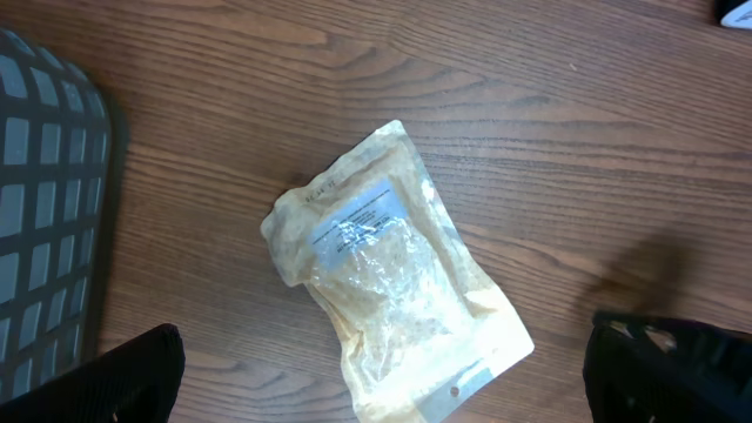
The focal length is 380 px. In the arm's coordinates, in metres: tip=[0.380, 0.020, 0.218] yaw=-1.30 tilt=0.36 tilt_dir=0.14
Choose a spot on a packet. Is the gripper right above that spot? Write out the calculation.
Packet: pixel (358, 230)
Going straight down, the gripper lands at: (364, 233)
Error right in the image ≈ -0.004 m
Error up in the image ≈ 0.001 m
Image right, in the arm's axes = (cos(yaw), sin(yaw)) = (cos(-1.30), sin(-1.30)) = (0.267, -0.964)
Image up, in the arm's axes = (-sin(yaw), cos(yaw)) = (0.964, 0.267)
Move = error right * image right + error up * image up = -0.004 * (0.267, -0.964) + 0.001 * (0.964, 0.267) = (0.000, 0.004) m
New position = tip + move = (0.380, 0.020) + (0.000, 0.004) = (0.380, 0.024) m
Distance to move = sqrt(0.000^2 + 0.004^2) = 0.004 m
Lined up (within 0.02 m)? 0.004 < 0.02, so yes
